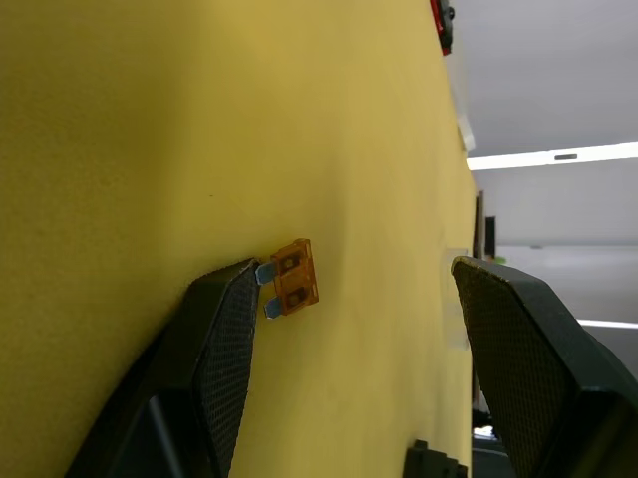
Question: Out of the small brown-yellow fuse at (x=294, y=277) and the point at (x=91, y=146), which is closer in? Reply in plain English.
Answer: The point at (x=91, y=146).

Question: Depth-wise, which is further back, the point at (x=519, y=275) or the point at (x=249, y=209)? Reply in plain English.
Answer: That's the point at (x=249, y=209).

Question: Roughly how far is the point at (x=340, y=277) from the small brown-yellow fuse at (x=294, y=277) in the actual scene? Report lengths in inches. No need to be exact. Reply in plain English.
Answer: approx 2in

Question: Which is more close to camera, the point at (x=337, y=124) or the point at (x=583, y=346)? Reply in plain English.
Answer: The point at (x=583, y=346) sits closer.

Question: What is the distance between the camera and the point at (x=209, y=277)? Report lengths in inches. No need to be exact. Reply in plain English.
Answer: The camera is 3in from the point at (x=209, y=277).

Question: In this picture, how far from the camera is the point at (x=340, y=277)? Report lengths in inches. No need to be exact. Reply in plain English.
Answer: Roughly 6in.

